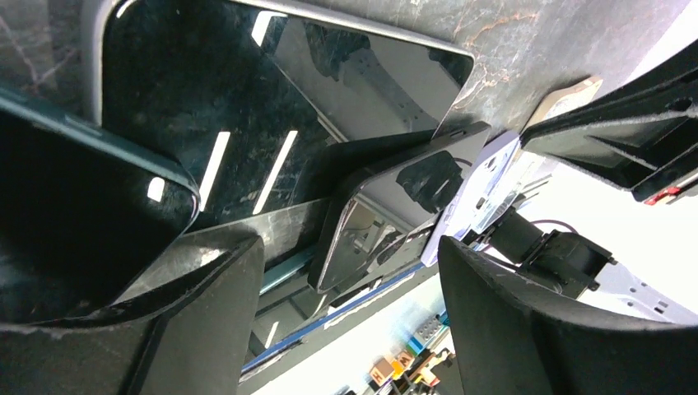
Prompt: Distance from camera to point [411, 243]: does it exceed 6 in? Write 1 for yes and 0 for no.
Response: 1

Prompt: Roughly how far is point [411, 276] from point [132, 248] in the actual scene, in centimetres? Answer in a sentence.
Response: The actual distance between point [411, 276] and point [132, 248] is close to 31.9 cm.

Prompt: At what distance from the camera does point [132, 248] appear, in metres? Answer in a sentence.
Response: Measured from the camera, point [132, 248] is 0.086 m away.

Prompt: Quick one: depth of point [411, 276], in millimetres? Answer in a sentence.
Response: The camera sees point [411, 276] at a depth of 375 mm.

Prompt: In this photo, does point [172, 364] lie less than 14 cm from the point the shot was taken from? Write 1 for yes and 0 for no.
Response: 1

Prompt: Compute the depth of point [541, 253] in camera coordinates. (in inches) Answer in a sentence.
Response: Looking through the camera, point [541, 253] is about 18.6 in away.

